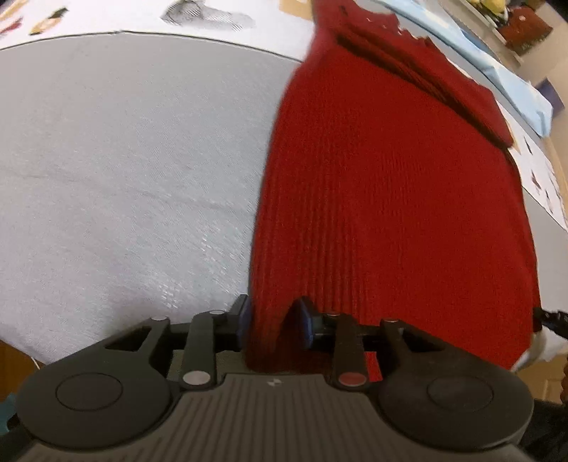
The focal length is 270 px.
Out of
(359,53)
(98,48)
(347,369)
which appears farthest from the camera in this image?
(359,53)

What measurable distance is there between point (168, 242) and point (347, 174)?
15.4 cm

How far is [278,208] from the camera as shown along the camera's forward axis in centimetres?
19.6

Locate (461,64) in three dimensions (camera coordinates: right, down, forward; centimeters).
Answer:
(51.9, -48.7, 48.7)

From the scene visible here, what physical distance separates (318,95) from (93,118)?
22.6cm

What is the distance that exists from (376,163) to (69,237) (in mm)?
274

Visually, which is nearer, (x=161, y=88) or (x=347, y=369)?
(x=347, y=369)

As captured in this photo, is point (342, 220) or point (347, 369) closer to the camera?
point (347, 369)

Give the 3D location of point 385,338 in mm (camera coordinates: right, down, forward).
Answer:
(39, 37, 85)

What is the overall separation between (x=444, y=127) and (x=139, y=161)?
0.381m

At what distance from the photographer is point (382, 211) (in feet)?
0.715

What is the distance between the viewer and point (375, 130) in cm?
25.1

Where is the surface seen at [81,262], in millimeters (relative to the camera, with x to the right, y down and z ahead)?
(-143, 19, 155)

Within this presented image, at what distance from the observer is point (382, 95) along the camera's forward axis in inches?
10.96

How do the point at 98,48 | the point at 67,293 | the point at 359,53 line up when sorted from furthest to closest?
1. the point at 359,53
2. the point at 98,48
3. the point at 67,293

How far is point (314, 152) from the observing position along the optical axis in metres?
0.217

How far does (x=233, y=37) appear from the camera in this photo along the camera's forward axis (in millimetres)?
256

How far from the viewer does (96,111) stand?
0.186 meters

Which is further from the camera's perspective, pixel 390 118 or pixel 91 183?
pixel 390 118

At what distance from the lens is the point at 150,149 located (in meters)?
0.193

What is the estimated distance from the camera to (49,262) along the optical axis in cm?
14.6

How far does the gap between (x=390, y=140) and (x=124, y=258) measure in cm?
27.3

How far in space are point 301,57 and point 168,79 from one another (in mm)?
165
